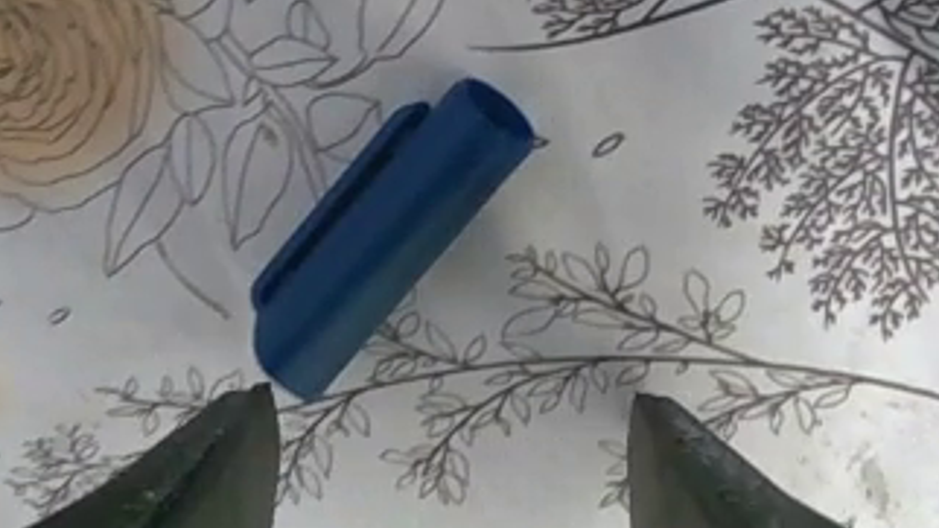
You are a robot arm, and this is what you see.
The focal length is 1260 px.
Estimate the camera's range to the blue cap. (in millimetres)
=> 133 mm
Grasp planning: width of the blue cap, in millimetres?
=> 15 mm
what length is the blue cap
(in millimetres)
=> 42 mm
